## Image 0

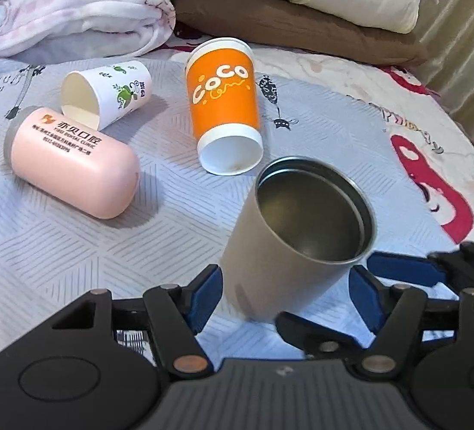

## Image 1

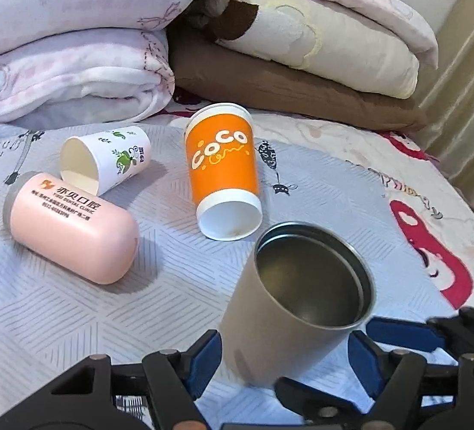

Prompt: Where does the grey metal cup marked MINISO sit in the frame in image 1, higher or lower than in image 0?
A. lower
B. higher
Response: A. lower

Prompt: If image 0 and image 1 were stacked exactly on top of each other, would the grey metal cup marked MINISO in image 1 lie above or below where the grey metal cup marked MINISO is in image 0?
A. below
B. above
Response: A. below

